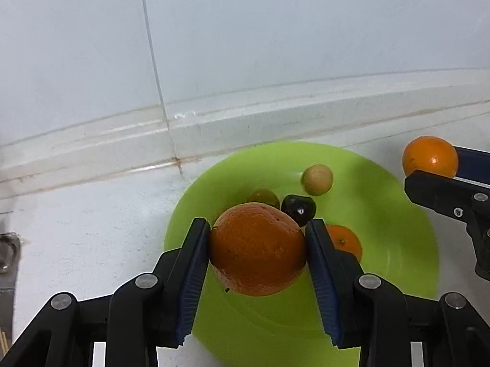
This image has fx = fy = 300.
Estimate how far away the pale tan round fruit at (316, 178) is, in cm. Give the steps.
True span ~ 2.9 cm
Endpoints: (306, 168), (328, 191)
Span in the image = sqrt((328 - 306)**2 + (191 - 168)**2) = 32 px
Depth = focal length * true span / span in the image = 300 * 2.9 / 32 = 27.2 cm
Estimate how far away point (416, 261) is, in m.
0.197
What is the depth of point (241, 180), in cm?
26.3
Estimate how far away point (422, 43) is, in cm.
31.0
